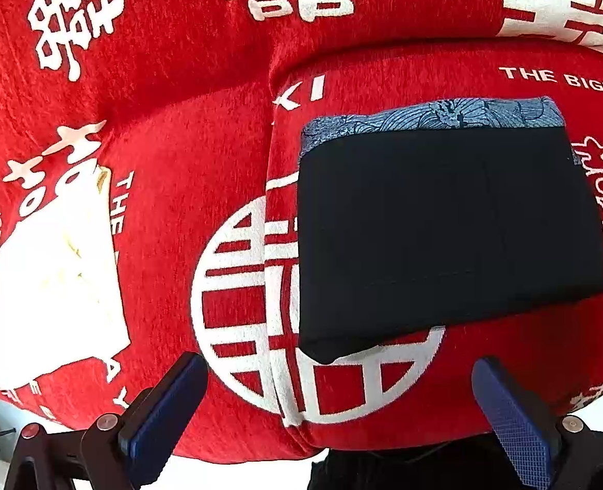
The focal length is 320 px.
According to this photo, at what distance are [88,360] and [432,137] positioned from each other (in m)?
0.507

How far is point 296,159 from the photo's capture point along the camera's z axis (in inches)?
15.59

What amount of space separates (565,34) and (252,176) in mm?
548

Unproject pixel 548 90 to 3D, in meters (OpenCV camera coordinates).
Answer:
(0.343, -0.231, 0.313)

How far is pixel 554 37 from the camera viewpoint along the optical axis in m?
0.307

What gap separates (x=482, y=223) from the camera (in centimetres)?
22.0

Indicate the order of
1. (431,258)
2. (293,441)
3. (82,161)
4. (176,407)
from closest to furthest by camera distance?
(176,407) → (431,258) → (293,441) → (82,161)

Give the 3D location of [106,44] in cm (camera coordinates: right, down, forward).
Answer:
(-29.8, -29.7, 33.5)

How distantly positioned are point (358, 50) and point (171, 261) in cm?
38.6

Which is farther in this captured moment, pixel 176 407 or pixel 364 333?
pixel 364 333

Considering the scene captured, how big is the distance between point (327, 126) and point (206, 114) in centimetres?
25.9

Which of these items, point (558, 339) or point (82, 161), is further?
point (82, 161)

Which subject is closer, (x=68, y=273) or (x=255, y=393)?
(x=255, y=393)

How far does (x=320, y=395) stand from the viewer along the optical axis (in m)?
0.306

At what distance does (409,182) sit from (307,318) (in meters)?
0.137

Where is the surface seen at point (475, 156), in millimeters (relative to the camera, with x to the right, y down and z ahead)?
(144, -78, 233)

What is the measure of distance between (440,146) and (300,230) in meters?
0.140

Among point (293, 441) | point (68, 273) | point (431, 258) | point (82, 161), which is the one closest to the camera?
point (431, 258)

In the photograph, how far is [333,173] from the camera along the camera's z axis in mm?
262

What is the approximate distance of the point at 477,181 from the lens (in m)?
0.228

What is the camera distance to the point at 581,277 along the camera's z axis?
0.186 meters

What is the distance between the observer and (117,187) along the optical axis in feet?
1.432

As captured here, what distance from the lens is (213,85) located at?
453mm
